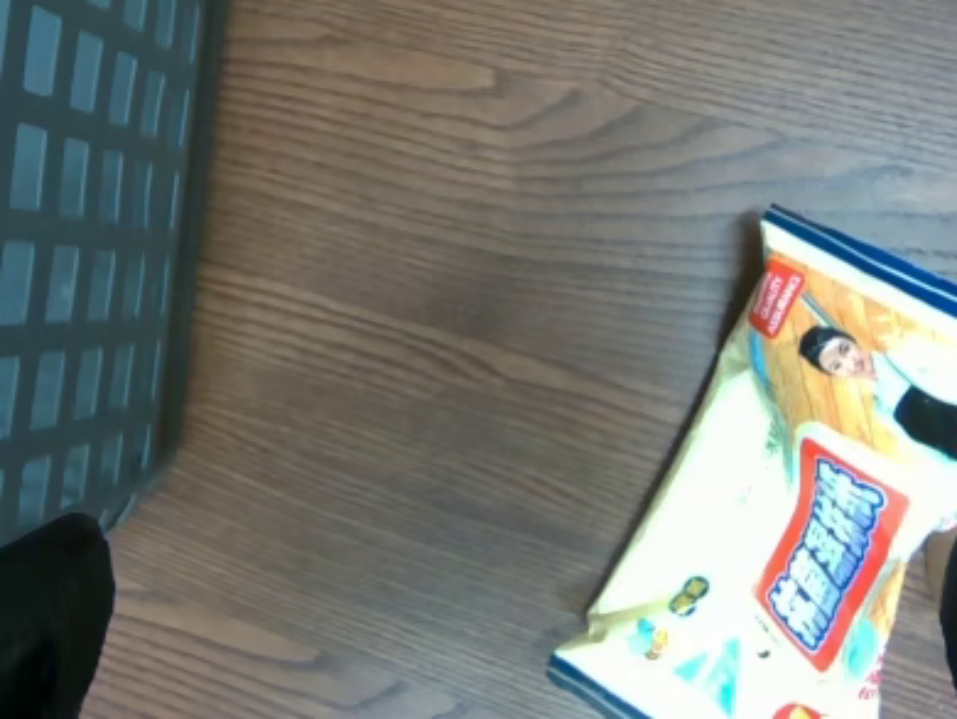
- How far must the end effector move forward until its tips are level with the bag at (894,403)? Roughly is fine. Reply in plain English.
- In the gripper's forward direction, the gap from the tips to the bag at (894,403) measures 16 centimetres.
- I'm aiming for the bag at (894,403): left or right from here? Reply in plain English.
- For alignment with the bag at (894,403), the direction of travel is right.
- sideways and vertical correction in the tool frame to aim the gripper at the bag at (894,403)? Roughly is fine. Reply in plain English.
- In the gripper's own frame, pointing the fingers straight at the bag at (894,403) calls for a shift of 14 centimetres right and 9 centimetres down.
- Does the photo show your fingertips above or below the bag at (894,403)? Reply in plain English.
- In the photo, the fingertips are below the bag at (894,403).
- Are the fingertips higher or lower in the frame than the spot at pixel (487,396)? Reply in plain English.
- The fingertips are lower in the frame.
